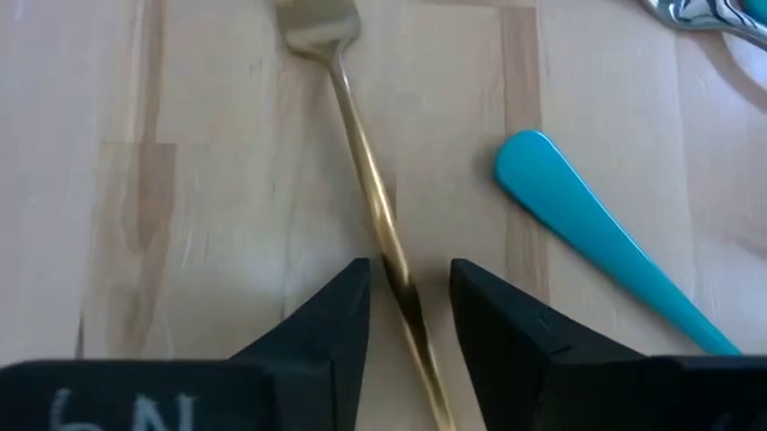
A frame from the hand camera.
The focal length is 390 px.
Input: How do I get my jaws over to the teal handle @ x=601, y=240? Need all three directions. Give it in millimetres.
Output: right 46 mm; up 15 mm; back 5 mm
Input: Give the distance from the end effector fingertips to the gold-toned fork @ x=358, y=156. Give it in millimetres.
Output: 38 mm
